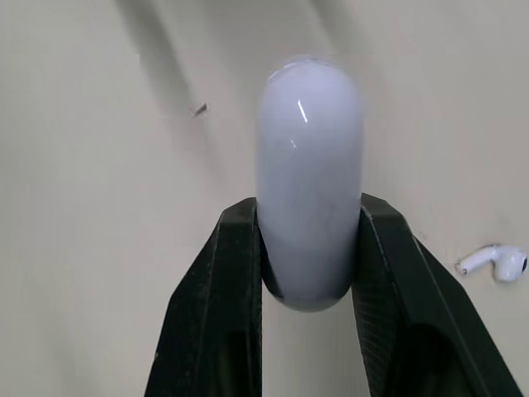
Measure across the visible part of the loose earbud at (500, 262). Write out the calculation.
True size ≈ 2.8 cm
Edges: (467, 256), (526, 267)
Size in pixels = sqrt((526 - 467)^2 + (267 - 256)^2) = 60 px
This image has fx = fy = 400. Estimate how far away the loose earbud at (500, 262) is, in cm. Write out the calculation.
Distance from the camera = focal length * true size / size in pixels = 400 * 2.8 / 60 = 18.7 cm
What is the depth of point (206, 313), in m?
0.06
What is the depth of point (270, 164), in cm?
7.4
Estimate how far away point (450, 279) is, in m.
0.07
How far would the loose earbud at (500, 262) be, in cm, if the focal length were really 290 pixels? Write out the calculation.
Distance from the camera = focal length * true size / size in pixels = 290 * 2.8 / 60 = 13.5 cm
